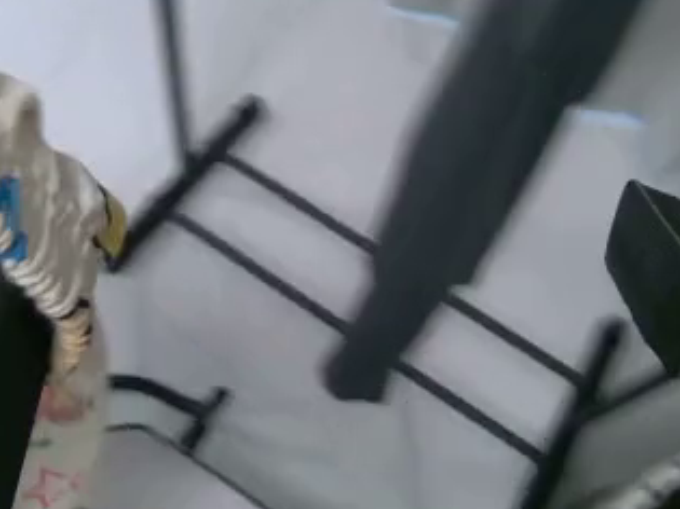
> Give the depth of point [424, 24] relative to the camera.
137.8 centimeters
> quick q: point [273, 397] farther from cam than point [268, 50]?
No
> Along the camera's optical axis, how much farther is point [607, 193] than point [642, 460]?
20.6 centimeters
> From the camera, how far is point [156, 384]?
100.3 centimeters
> Estimate the camera's range to point [199, 186].
114.9 centimeters
> Give the 3D distance separating point [156, 384] and point [424, 24].
86.5 centimeters
